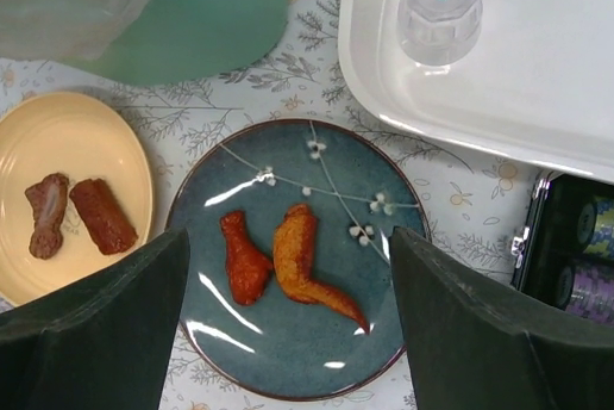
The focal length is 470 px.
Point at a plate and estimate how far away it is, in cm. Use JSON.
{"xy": [288, 351], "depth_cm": 36.3}
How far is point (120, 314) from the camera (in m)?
0.092
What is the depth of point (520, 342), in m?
0.064
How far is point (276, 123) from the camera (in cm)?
36.4
